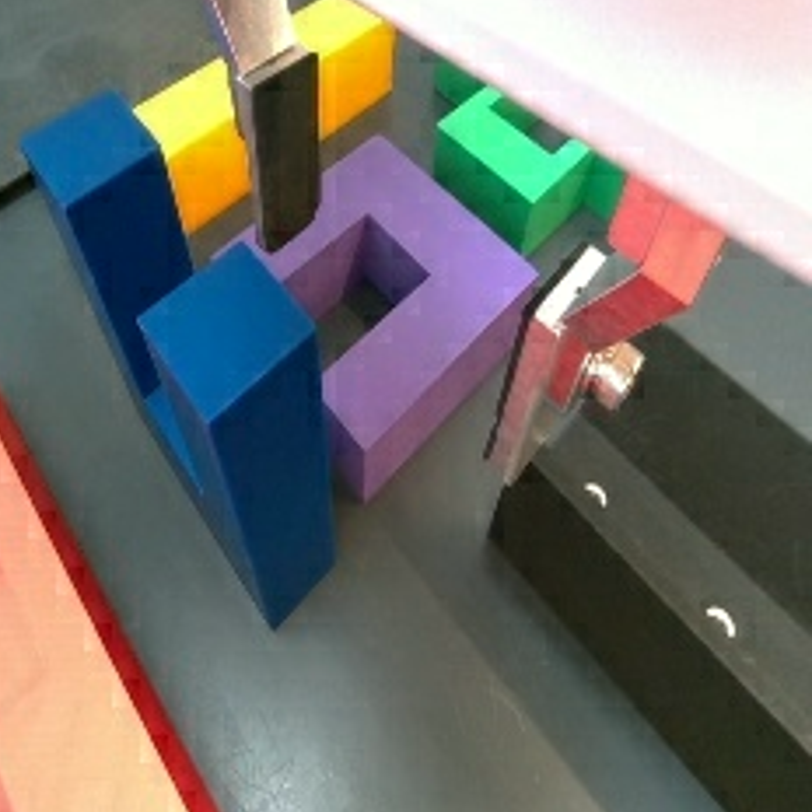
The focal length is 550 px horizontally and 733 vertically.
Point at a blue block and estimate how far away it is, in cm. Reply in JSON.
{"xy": [239, 362], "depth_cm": 12.1}
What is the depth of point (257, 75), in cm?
12.9
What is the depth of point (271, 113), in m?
0.134
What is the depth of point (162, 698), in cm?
18.8
